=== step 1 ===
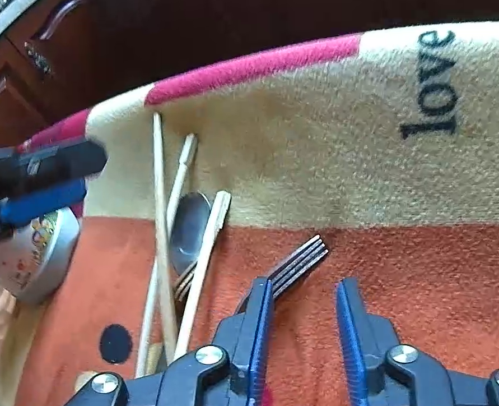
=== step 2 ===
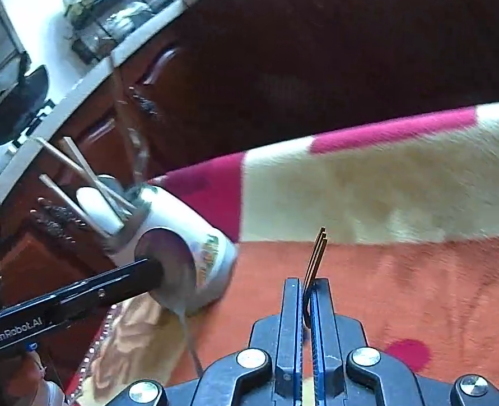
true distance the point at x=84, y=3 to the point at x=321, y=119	1085 mm
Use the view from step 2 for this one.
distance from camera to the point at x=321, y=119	1220 mm
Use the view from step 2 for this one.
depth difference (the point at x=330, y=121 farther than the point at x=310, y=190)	881 mm
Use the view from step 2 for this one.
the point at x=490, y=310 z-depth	173 mm
